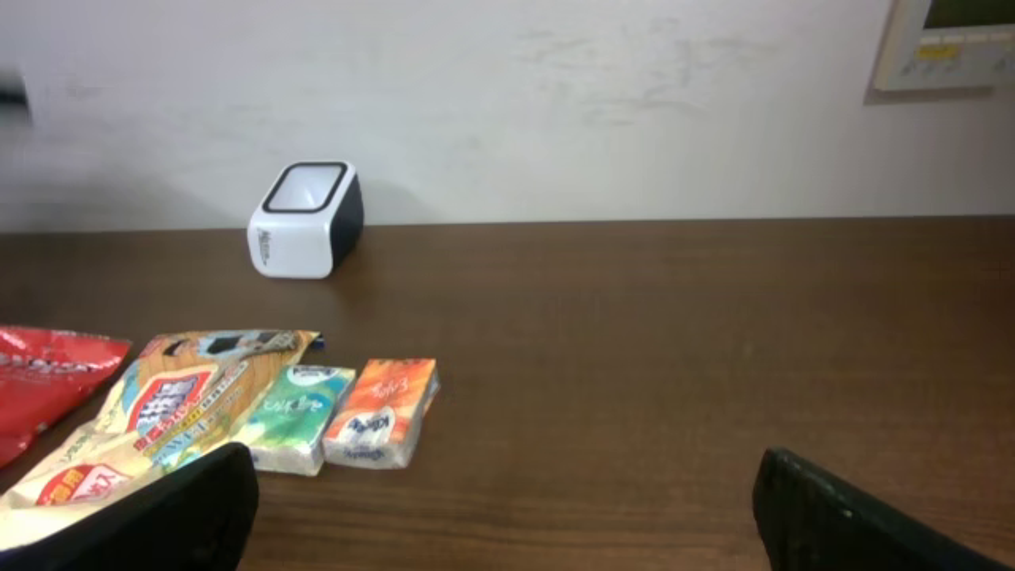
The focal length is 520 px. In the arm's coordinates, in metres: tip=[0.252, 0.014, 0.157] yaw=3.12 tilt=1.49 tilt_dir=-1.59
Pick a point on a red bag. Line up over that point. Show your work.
Red bag: pixel (57, 364)
Spot straight below the gripper: below the image
Error right in the image ~ -0.333 m
Error up in the image ~ 0.226 m
Image right, in the arm's axes = (cos(yaw), sin(yaw)) = (cos(3.12), sin(3.12)) = (-1.000, 0.022)
Image up, in the arm's axes = (-sin(yaw), cos(yaw)) = (-0.022, -1.000)
Move = error right * image right + error up * image up = -0.333 * (-1.000, 0.022) + 0.226 * (-0.022, -1.000) = (0.328, -0.233) m
Target = tip + move = (0.252, 0.014) + (0.328, -0.233) = (0.580, -0.219) m
Distance to move = sqrt(0.328**2 + (-0.233)**2) = 0.402 m
Lined up before moving (within 0.02 m)? 0.402 >= 0.02, so no
